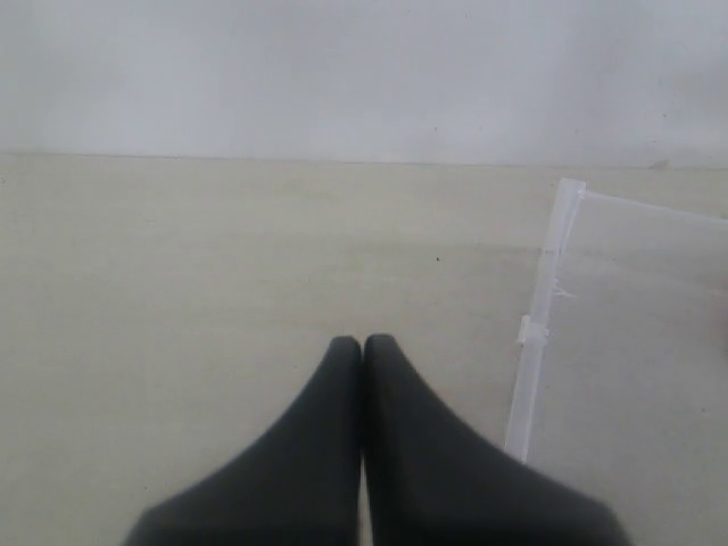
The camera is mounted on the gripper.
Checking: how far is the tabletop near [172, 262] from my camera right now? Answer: The tabletop near [172, 262] sits about 46.4 centimeters away.
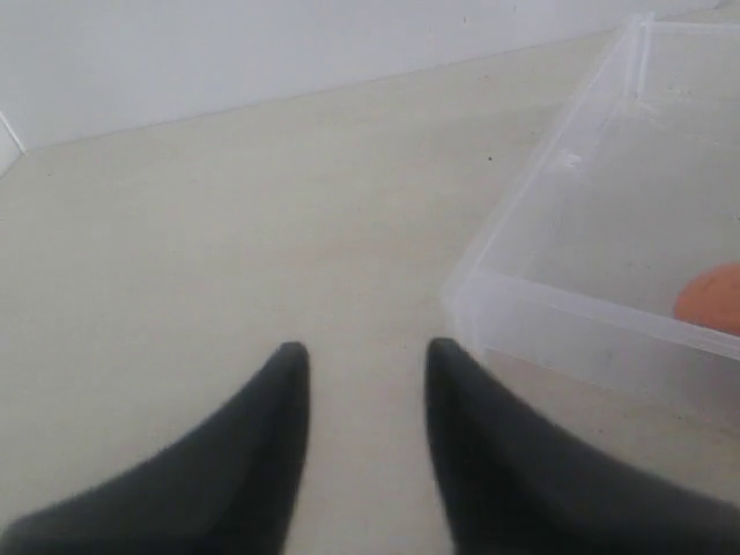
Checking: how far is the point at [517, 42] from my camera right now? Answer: The point at [517, 42] sits about 59.7 centimeters away.
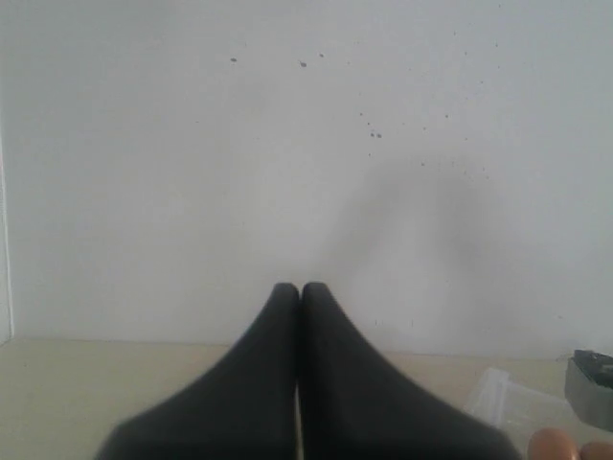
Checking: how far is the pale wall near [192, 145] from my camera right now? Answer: The pale wall near [192, 145] sits about 64.4 centimeters away.
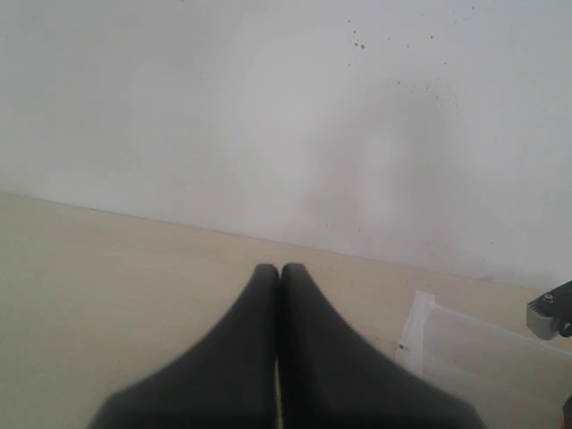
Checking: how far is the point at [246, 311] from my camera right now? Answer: The point at [246, 311] sits about 8.8 centimeters away.
